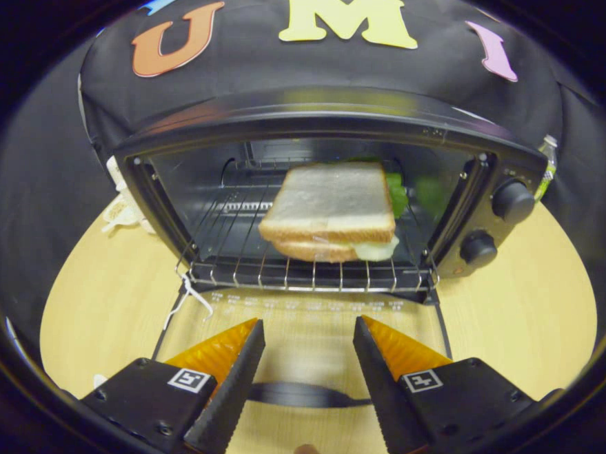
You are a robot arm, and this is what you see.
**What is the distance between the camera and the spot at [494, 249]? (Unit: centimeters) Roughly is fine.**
14 cm

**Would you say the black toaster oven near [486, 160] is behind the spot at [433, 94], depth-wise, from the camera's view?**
no

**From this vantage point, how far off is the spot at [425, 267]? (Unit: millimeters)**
188 mm

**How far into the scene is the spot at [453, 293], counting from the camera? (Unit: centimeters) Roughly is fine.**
21 cm

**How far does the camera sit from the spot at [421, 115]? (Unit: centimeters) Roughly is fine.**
10 cm

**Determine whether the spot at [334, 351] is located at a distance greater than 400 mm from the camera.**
no

